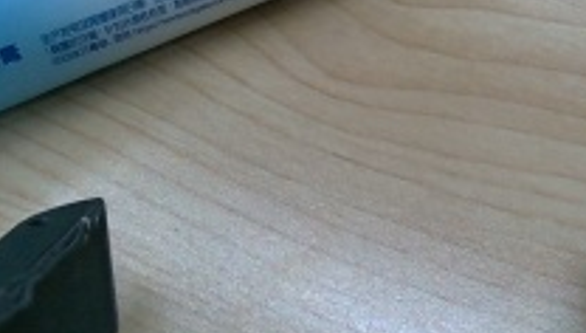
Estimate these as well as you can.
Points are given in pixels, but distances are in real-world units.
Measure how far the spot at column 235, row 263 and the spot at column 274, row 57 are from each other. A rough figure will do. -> Best guess: 0.05 m.
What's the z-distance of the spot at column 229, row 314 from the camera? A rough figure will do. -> Estimated at 0.10 m.
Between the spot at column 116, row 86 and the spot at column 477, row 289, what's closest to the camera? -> The spot at column 477, row 289 sits closer.
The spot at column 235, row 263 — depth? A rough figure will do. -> Around 0.11 m.
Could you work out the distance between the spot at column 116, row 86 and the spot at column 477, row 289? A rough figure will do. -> About 0.08 m apart.
